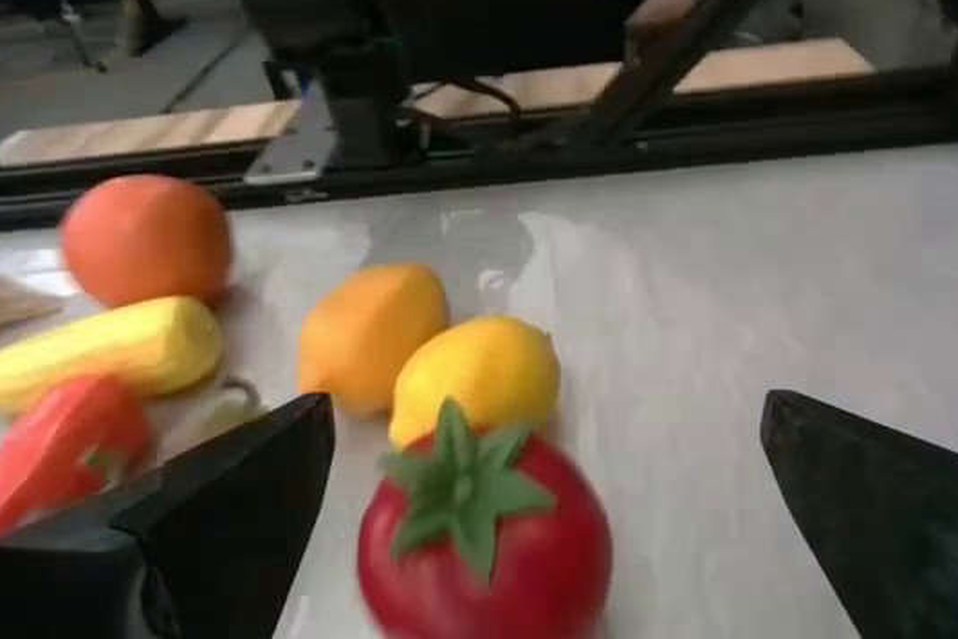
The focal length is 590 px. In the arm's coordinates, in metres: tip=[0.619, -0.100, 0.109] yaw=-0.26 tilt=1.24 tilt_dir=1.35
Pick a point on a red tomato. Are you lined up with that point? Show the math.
Red tomato: at (486, 533)
Where the gripper would land if lowered straight down: (557, 531)
Error right in the picture ≈ -0.016 m
Error up in the picture ≈ 0.000 m
Picture right, in the arm's axes = (cos(yaw), sin(yaw)) = (cos(-0.26), sin(-0.26)) = (0.966, -0.257)
Picture up, in the arm's axes = (-sin(yaw), cos(yaw)) = (0.257, 0.966)
Move = error right × picture right + error up × picture up = -0.016 × (0.966, -0.257) + 0.000 × (0.257, 0.966) = (-0.015, 0.004) m
Goal = tip + move = (0.619, -0.100) + (-0.015, 0.004) = (0.604, -0.096) m
Length of the move = √((-0.015)² + 0.004²) = 0.016 m
Lined up (within 0.02 m)? 0.016 < 0.02, so yes
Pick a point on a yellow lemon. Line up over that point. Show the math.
Yellow lemon: at (475, 372)
Where the gripper would land if lowered straight down: (557, 531)
Error right in the picture ≈ -0.022 m
Error up in the picture ≈ 0.064 m
Picture right, in the arm's axes = (cos(yaw), sin(yaw)) = (cos(-0.26), sin(-0.26)) = (0.966, -0.257)
Picture up, in the arm's axes = (-sin(yaw), cos(yaw)) = (0.257, 0.966)
Move = error right × picture right + error up × picture up = -0.022 × (0.966, -0.257) + 0.064 × (0.257, 0.966) = (-0.005, 0.067) m
Goal = tip + move = (0.619, -0.100) + (-0.005, 0.067) = (0.614, -0.033) m
Length of the move = √((-0.005)² + 0.067²) = 0.067 m
Lined up to begin with (within 0.02 m)? 0.067 ≥ 0.02, so no
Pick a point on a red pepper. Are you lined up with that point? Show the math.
Red pepper: at (47, 448)
Where the gripper would land if lowered straight down: (557, 531)
Error right in the picture ≈ -0.175 m
Error up in the picture ≈ 0.057 m
Picture right, in the arm's axes = (cos(yaw), sin(yaw)) = (cos(-0.26), sin(-0.26)) = (0.966, -0.257)
Picture up, in the arm's axes = (-sin(yaw), cos(yaw)) = (0.257, 0.966)
Move = error right × picture right + error up × picture up = -0.175 × (0.966, -0.257) + 0.057 × (0.257, 0.966) = (-0.154, 0.100) m
Goal = tip + move = (0.619, -0.100) + (-0.154, 0.100) = (0.465, 0.000) m
Length of the move = √((-0.154)² + 0.100²) = 0.184 m
Lined up (within 0.02 m)? 0.184 ≥ 0.02, so no
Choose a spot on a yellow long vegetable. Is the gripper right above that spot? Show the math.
Yellow long vegetable: at (94, 352)
Where the gripper would land if lowered straight down: (557, 531)
Error right in the picture ≈ -0.186 m
Error up in the picture ≈ 0.108 m
Picture right, in the arm's axes = (cos(yaw), sin(yaw)) = (cos(-0.26), sin(-0.26)) = (0.966, -0.257)
Picture up, in the arm's axes = (-sin(yaw), cos(yaw)) = (0.257, 0.966)
Move = error right × picture right + error up × picture up = -0.186 × (0.966, -0.257) + 0.108 × (0.257, 0.966) = (-0.152, 0.152) m
Goal = tip + move = (0.619, -0.100) + (-0.152, 0.152) = (0.467, 0.052) m
Length of the move = √((-0.152)² + 0.152²) = 0.215 m
Lined up (within 0.02 m)? 0.215 ≥ 0.02, so no
